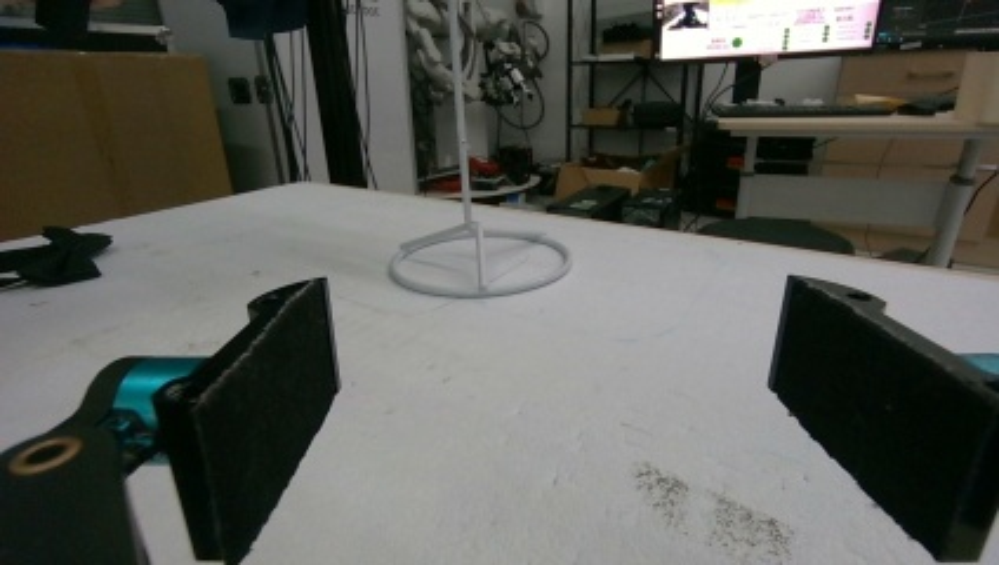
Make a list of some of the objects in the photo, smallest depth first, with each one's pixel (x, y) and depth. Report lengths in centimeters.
white desk: [623, 408], 21.8 cm
black cloth: [67, 257], 40.0 cm
black keyboard: [722, 109], 145.7 cm
white desk: [936, 205], 155.0 cm
cardboard box: [85, 137], 166.0 cm
black storage box: [606, 203], 175.6 cm
black storage box: [656, 208], 176.9 cm
cardboard box: [630, 175], 251.0 cm
black storage box: [646, 114], 292.2 cm
cardboard box: [639, 48], 301.2 cm
black metal shelf: [644, 88], 321.2 cm
cardboard box: [590, 116], 321.6 cm

